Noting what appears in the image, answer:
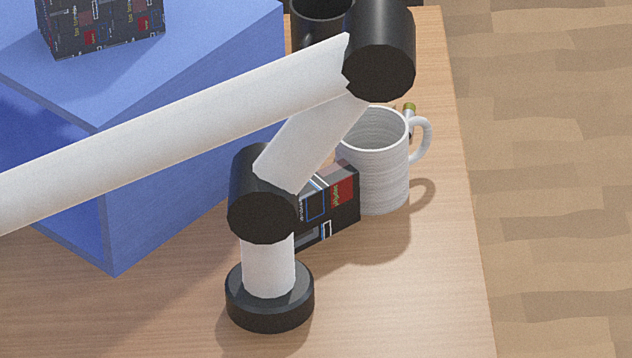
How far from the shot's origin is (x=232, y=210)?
226.1 centimetres

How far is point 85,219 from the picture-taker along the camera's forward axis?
2480 millimetres

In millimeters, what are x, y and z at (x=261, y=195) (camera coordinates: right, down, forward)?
(-51, 16, 2248)

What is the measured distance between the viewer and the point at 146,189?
240.6 cm

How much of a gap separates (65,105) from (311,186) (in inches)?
10.58

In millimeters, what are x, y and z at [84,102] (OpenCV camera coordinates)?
(-226, -75, 2335)

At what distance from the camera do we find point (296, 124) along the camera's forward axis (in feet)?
7.29

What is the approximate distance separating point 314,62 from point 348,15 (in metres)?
0.07

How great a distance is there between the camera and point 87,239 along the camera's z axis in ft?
8.06

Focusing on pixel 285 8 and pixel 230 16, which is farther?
pixel 285 8

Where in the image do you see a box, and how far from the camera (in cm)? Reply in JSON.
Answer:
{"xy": [327, 204], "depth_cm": 243.8}

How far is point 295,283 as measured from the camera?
2363mm

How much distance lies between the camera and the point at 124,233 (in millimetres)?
2408

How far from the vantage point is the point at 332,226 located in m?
2.46

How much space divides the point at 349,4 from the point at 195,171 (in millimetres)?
303

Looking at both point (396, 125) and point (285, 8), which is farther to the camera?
point (285, 8)

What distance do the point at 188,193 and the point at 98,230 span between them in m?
0.10
